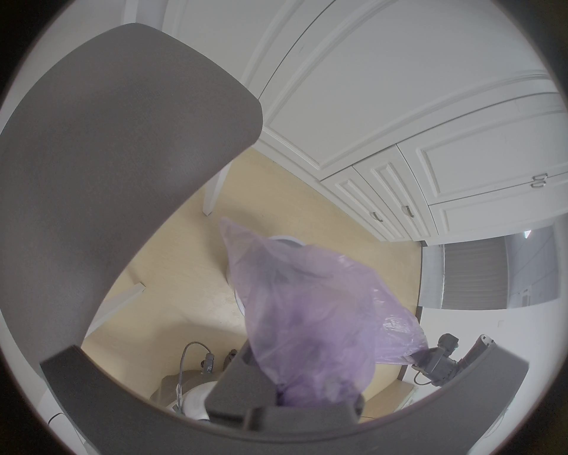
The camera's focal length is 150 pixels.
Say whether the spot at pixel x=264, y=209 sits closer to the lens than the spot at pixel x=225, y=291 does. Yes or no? no
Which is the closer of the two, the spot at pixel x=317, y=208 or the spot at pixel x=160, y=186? the spot at pixel x=160, y=186
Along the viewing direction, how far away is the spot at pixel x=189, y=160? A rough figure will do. 0.10 meters
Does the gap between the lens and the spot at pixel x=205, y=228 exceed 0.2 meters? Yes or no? yes
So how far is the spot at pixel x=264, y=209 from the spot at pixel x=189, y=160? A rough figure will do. 0.52 meters
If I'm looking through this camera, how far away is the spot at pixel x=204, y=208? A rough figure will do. 0.43 meters
